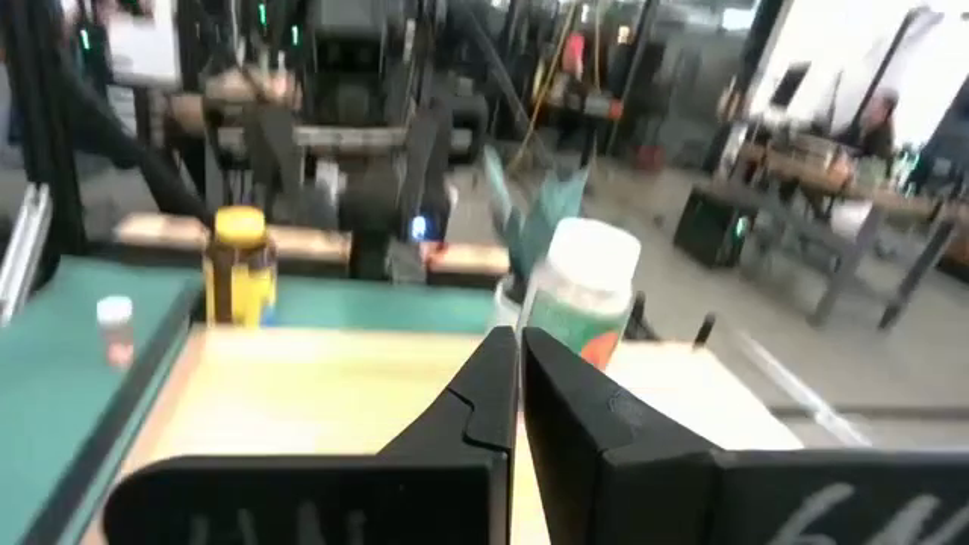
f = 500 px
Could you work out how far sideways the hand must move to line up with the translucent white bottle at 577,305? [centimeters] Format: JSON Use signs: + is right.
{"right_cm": 4.4}

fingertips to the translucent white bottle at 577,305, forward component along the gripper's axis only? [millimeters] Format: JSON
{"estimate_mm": 164}

